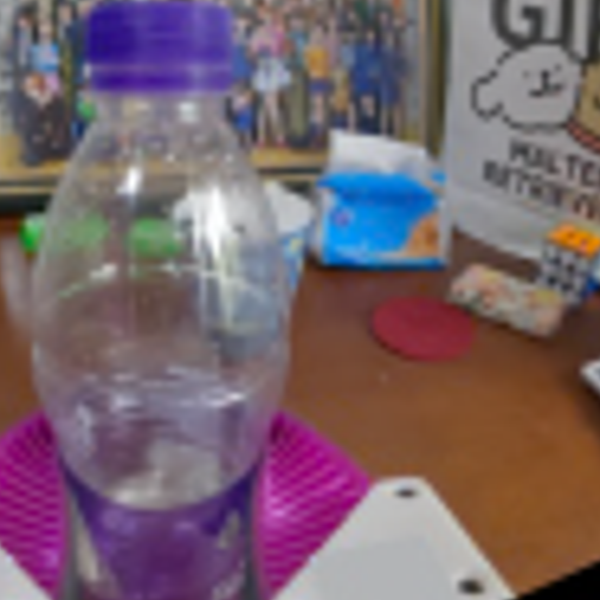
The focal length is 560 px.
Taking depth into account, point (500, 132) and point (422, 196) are twelve centimetres apart.
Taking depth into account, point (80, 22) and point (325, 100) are thirty centimetres apart.
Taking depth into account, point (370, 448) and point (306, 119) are forty-two centimetres apart.
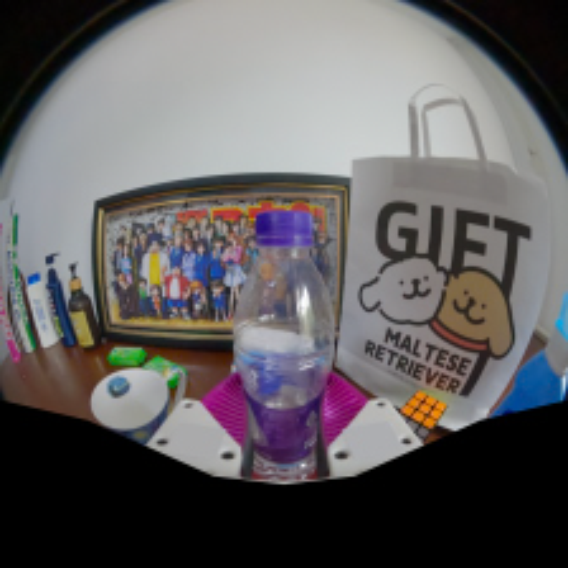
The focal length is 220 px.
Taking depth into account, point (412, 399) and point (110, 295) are sixty-one centimetres apart.
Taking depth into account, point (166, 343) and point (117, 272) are twenty centimetres apart.
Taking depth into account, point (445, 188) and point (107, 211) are sixty-three centimetres apart.
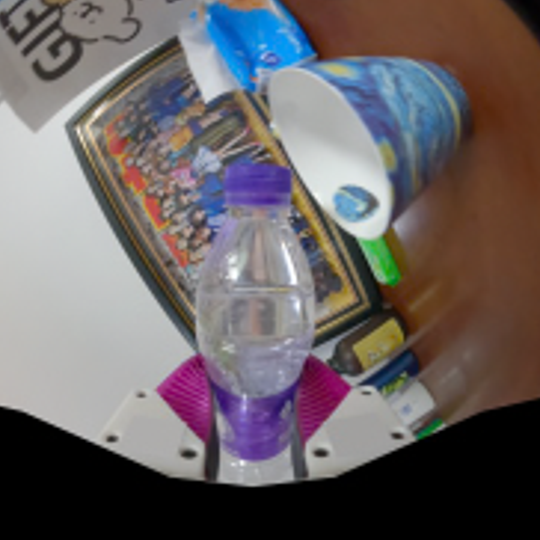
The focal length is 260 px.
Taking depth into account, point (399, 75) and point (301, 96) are five centimetres apart.
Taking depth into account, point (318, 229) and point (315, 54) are twenty-seven centimetres apart.
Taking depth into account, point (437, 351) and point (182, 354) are forty-nine centimetres apart.
